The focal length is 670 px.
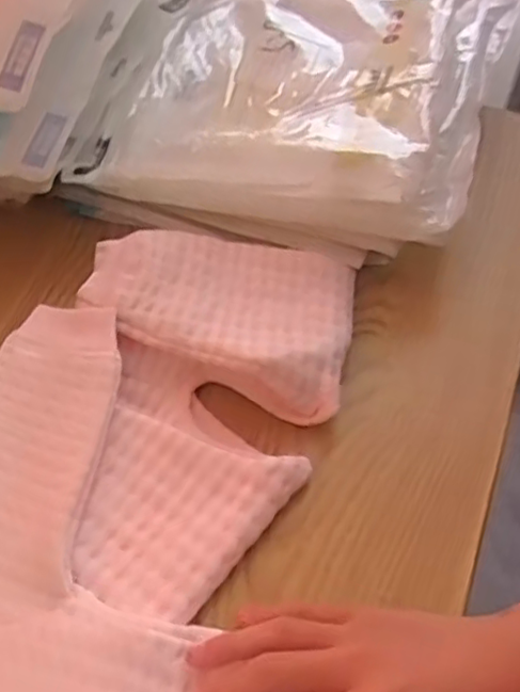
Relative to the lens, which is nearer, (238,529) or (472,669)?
(472,669)

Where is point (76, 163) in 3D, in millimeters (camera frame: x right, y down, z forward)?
(-139, -135, 511)

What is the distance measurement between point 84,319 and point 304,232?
0.564 feet

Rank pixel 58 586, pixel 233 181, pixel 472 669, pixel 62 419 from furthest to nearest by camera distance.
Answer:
pixel 233 181 → pixel 62 419 → pixel 58 586 → pixel 472 669

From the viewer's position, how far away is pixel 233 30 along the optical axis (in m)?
0.603

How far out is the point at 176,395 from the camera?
0.449 m

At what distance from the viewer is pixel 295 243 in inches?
20.42

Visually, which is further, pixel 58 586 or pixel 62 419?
pixel 62 419

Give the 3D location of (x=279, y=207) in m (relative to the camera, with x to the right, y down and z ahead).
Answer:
(0.012, -0.096, 0.491)

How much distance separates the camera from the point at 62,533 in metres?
0.363

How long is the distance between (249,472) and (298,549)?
5.4cm

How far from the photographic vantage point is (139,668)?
33.1cm

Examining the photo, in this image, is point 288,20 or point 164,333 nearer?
point 164,333

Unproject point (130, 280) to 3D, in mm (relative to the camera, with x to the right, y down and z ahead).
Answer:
(-89, -43, 458)

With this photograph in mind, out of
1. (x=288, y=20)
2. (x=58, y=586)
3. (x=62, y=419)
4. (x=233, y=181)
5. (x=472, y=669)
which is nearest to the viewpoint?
(x=472, y=669)

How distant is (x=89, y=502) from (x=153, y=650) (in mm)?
97

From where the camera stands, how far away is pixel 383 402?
45.6 centimetres

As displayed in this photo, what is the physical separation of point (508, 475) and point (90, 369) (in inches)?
39.65

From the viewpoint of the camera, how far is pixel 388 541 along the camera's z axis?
0.400 metres

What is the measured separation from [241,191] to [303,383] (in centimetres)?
15.0

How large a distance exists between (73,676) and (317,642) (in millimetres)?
126

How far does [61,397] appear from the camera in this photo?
1.354 feet

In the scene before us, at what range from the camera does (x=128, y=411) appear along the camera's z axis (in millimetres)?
428
